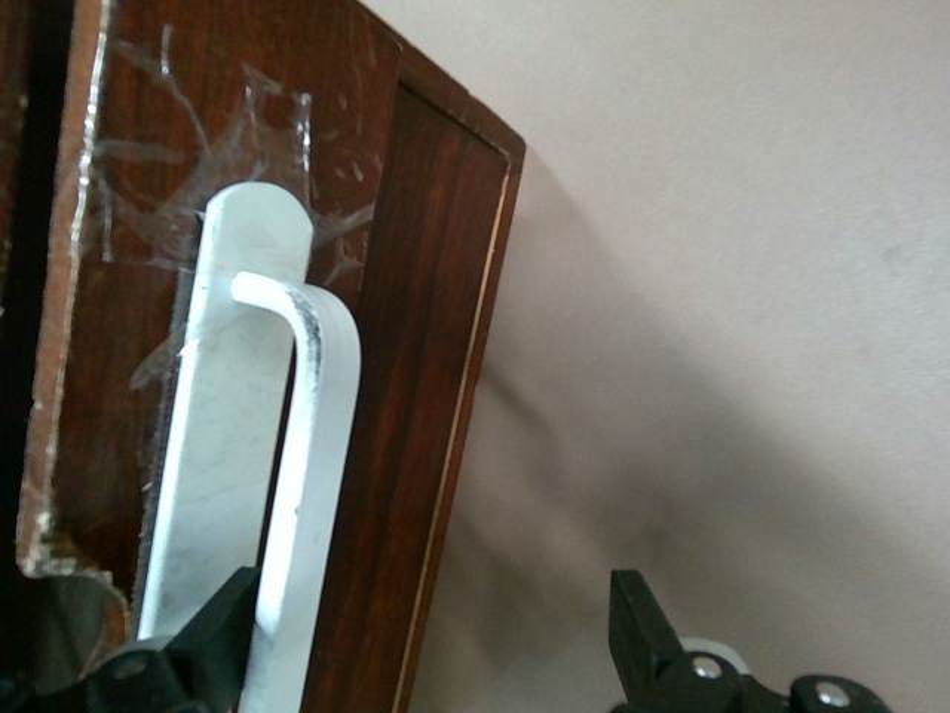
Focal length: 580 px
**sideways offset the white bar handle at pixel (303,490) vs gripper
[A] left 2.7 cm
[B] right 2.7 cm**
[A] left 2.7 cm

